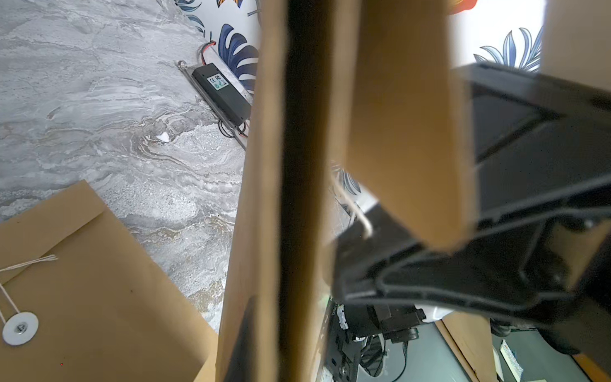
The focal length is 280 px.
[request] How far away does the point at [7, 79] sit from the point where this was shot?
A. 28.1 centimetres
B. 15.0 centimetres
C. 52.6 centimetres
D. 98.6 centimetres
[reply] A.
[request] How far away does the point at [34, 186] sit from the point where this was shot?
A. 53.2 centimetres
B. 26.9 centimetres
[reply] B.
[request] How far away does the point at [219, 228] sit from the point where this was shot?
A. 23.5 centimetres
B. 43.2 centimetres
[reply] B.
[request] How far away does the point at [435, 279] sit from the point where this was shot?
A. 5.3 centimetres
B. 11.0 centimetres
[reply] B.
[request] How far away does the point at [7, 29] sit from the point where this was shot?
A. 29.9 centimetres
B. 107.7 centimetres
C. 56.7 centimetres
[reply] A.
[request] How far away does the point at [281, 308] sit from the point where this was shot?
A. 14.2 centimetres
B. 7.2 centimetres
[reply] B.
